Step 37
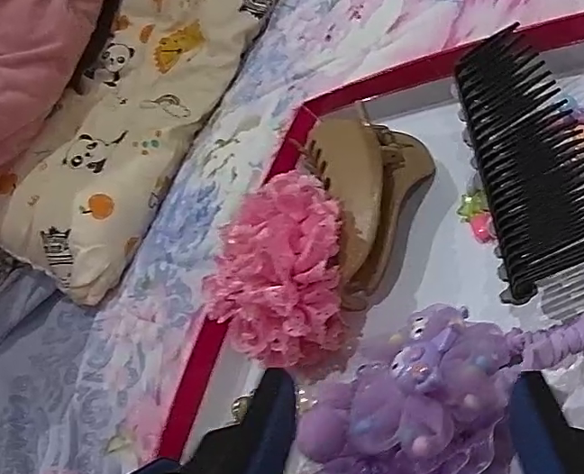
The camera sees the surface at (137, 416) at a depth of 34.7 centimeters.
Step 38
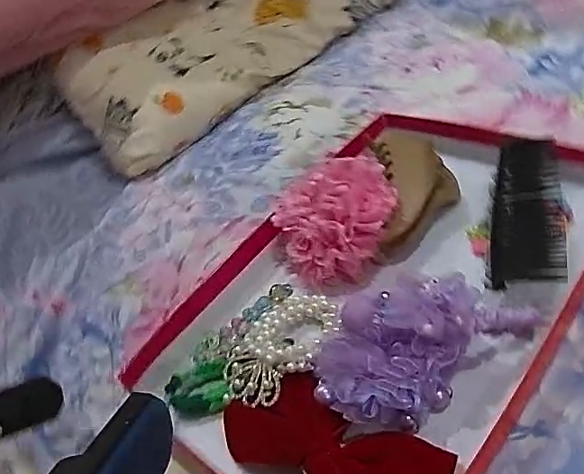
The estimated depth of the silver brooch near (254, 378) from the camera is 30.3 centimeters.
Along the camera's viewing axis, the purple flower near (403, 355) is 26.5 centimeters out.
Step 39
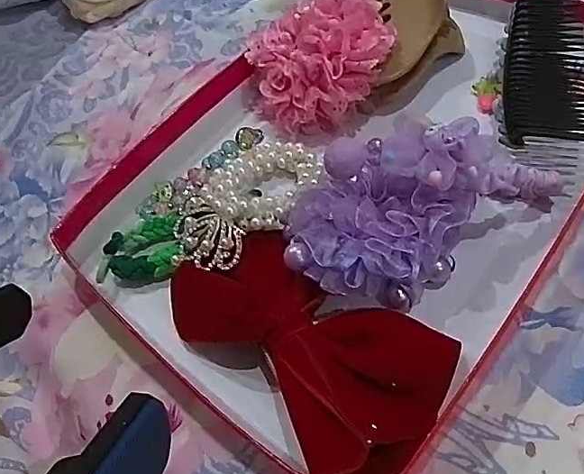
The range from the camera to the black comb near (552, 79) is 25.5 centimeters.
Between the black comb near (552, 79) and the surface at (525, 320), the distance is 13.2 centimeters.
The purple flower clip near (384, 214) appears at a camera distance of 21.4 centimeters.
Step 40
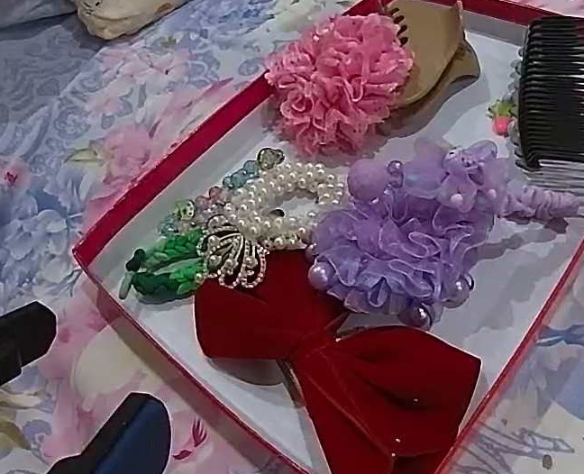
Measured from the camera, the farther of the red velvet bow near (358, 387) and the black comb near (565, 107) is the black comb.
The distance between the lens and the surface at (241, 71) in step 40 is 38.4 centimeters.
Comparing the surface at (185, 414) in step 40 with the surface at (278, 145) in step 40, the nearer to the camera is the surface at (185, 414) in step 40.
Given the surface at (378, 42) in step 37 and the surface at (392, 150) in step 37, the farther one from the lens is the surface at (378, 42) in step 37.
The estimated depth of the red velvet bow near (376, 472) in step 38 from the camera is 24.0 centimeters.
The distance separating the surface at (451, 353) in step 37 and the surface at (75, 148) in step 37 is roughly 49.3 centimeters.
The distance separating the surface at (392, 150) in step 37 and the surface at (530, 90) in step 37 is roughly 6.8 centimeters.
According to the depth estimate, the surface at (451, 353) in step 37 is 14.4 centimeters from the camera.
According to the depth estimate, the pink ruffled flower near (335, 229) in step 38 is 34.3 centimeters from the camera.
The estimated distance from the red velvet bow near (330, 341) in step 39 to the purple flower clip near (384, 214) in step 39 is 5.3 centimeters.
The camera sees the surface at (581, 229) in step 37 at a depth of 15.6 centimeters.
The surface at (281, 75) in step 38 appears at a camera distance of 62.3 centimeters.
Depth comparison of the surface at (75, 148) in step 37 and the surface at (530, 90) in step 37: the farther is the surface at (75, 148) in step 37.
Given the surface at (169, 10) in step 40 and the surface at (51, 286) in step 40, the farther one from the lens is the surface at (169, 10) in step 40.
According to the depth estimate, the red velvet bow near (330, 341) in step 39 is 20.9 centimeters from the camera.
